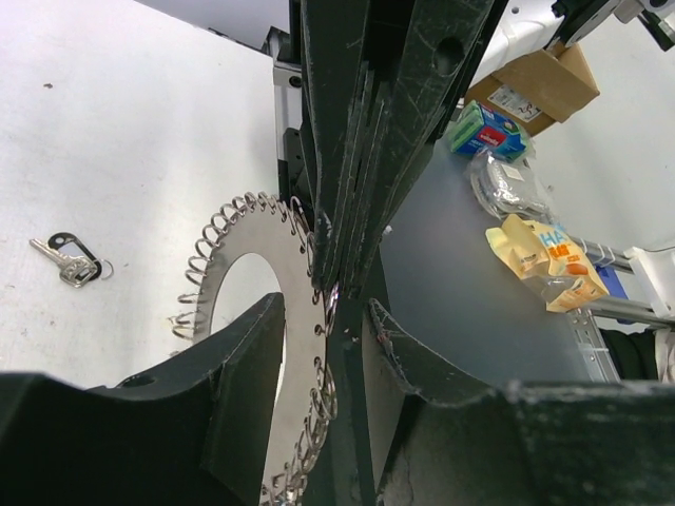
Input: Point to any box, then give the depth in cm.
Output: (x=538, y=80), 80.1 centimetres
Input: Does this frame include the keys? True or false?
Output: True
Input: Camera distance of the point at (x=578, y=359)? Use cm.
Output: 62.7 centimetres
